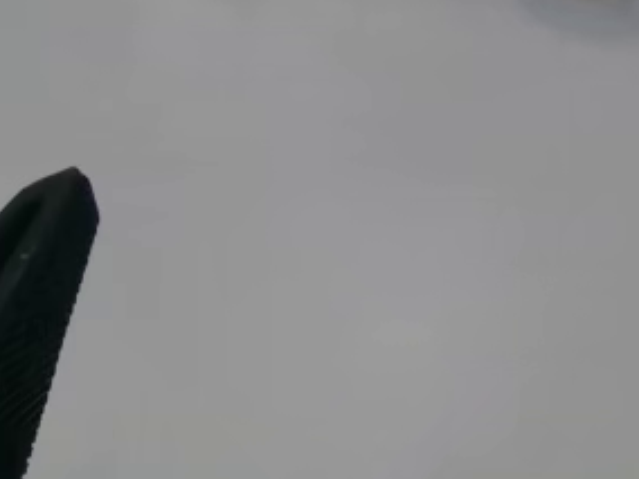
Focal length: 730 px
What's the range from the camera to the spot at (246, 217)? Answer in a sentence.
Along the camera's viewing axis, the spot at (246, 217) is 31.8 cm out.
Which has the lower depth value, the spot at (514, 412) or the spot at (554, 12)? Answer in a sentence.
The nearer to the camera, of the spot at (514, 412) and the spot at (554, 12), is the spot at (514, 412).
Is the gap between the camera and the spot at (464, 239) smaller than 65 cm?
yes
In this image, is the spot at (232, 176) over 80 cm away from the camera?
no
Which one is farther, camera-wise: the spot at (226, 84) or the spot at (480, 468)? Answer in a sentence.
Looking at the spot at (226, 84) and the spot at (480, 468), the one further back is the spot at (226, 84).
Taking depth into account, what's the distance between the spot at (226, 84) and the spot at (246, 217)? Answer in a sentence.
From the spot at (226, 84) to the spot at (246, 217) it is 10.3 cm.
